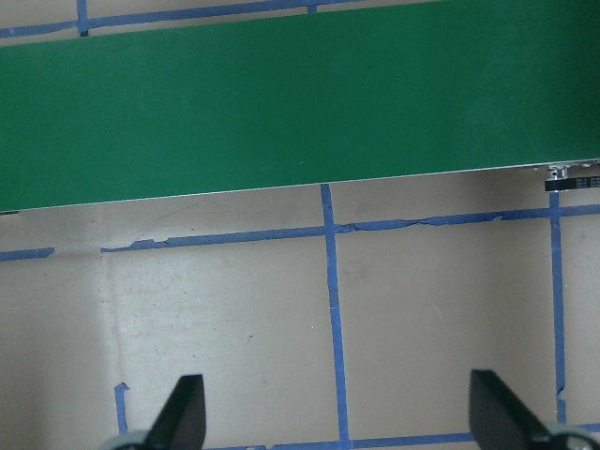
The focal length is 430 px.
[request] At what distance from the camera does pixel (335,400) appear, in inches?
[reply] Roughly 19.3 in from the viewpoint.
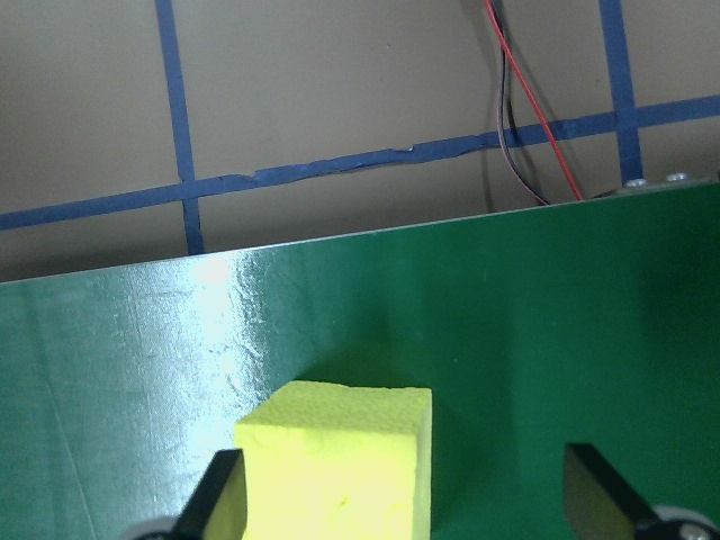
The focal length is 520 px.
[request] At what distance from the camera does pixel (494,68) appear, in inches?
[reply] Roughly 10.6 in from the viewpoint.
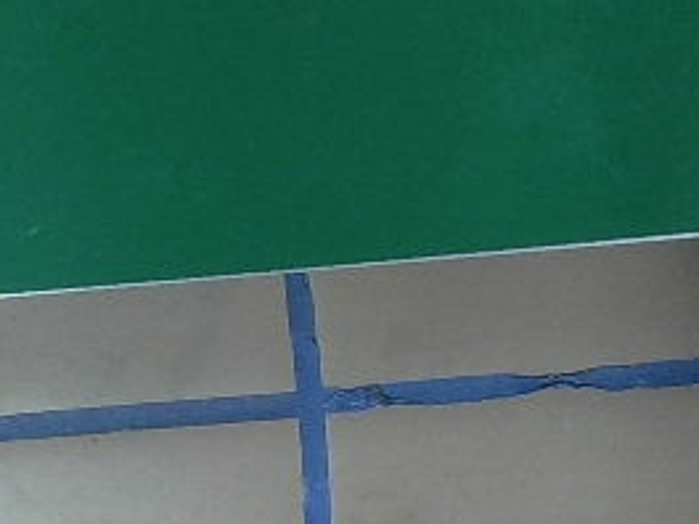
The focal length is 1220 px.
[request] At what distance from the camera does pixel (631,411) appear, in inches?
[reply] Roughly 18.9 in from the viewpoint.
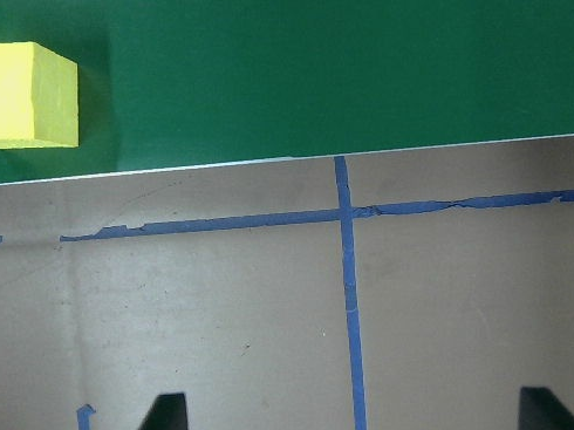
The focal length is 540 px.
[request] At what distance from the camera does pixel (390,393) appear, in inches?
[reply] Roughly 19.1 in from the viewpoint.
